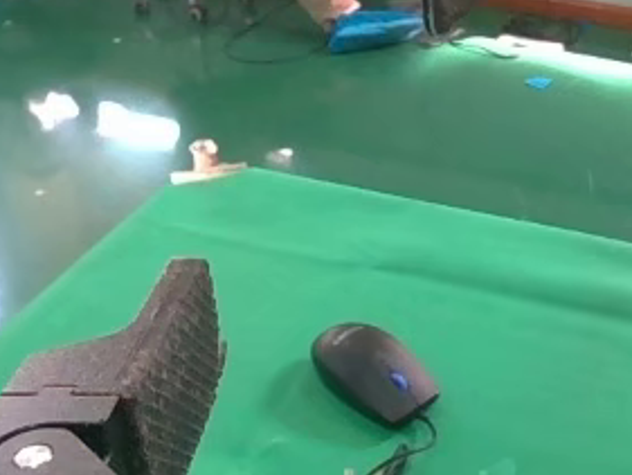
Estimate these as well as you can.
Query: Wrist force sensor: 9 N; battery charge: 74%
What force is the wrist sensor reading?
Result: The wrist force sensor is reading 9 N.
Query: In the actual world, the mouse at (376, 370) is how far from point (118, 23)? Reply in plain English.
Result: About 278 cm, straight-line.
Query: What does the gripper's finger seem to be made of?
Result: It seems to be made of dark plastic or rubber with a ridged surface.
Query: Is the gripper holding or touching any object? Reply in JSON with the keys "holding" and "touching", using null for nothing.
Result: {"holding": null, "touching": null}
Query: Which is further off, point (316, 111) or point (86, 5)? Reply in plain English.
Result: Point (86, 5) is the farther one.
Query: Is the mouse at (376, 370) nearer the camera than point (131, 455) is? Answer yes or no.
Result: No
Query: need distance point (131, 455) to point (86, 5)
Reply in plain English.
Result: Somewhere around 349 cm.
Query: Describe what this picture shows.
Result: A dark gripper finger reaches in over a green-covered surface with a black corded computer mouse on it, with a shiny green floor and some items in the background.
